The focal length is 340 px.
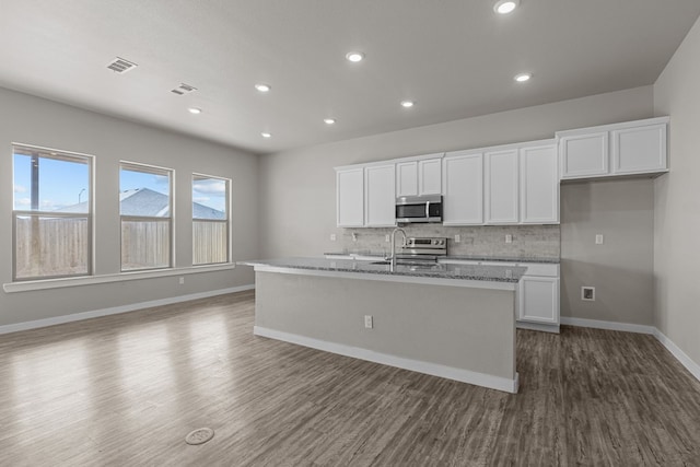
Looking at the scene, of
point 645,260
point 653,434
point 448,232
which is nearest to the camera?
point 653,434

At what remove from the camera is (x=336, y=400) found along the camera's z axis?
2504 millimetres

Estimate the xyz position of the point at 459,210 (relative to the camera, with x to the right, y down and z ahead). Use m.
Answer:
(1.58, -0.33, 4.91)

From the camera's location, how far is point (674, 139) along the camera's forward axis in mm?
3428

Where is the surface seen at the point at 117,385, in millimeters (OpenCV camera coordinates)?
(-1877, 1228, 2758)

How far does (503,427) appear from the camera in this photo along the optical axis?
2.15 m

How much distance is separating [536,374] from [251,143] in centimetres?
591

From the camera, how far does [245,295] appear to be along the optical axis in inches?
263

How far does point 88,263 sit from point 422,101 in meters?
5.26

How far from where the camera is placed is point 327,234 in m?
6.66

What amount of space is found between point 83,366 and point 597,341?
5236 millimetres

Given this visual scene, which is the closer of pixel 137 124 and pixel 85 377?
pixel 85 377

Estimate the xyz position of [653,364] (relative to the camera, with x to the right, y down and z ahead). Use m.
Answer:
(2.77, 1.20, 3.12)

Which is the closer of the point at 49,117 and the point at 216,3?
the point at 216,3

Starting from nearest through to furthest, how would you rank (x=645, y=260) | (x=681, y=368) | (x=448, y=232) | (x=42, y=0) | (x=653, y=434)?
1. (x=653, y=434)
2. (x=42, y=0)
3. (x=681, y=368)
4. (x=645, y=260)
5. (x=448, y=232)

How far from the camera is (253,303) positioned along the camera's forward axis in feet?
19.4

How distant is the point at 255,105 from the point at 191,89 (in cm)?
81

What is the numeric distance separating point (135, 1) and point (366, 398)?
11.1ft

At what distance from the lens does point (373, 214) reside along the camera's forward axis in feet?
18.7

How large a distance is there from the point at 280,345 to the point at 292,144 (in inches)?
168

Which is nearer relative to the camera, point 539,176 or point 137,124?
point 539,176

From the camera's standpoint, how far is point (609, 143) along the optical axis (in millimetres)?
3824

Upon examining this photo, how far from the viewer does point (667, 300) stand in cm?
357
